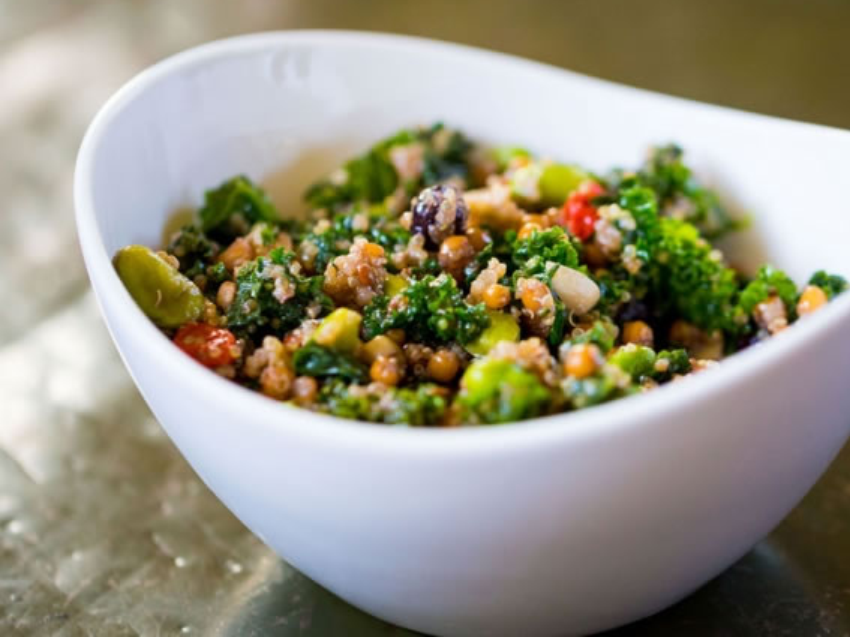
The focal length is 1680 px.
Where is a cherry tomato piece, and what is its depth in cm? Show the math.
Location: (207, 343)
Edges: (177, 333), (237, 354)
Size in the image = √((237 − 177)² + (354 − 333)²) = 64 px
Real size ≈ 1.0 cm
Depth = focal length × real size ÷ size in the image = 1680 × 1.0 ÷ 64 = 26.2 cm
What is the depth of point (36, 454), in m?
0.332
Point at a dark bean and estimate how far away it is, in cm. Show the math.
Location: (438, 213)
Edges: (423, 237), (454, 188)
Size in the image = √((454 − 423)² + (237 − 188)²) = 58 px
Real size ≈ 1.0 cm
Depth = focal length × real size ÷ size in the image = 1680 × 1.0 ÷ 58 = 29.0 cm
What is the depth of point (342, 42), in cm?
35.1
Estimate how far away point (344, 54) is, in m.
0.351
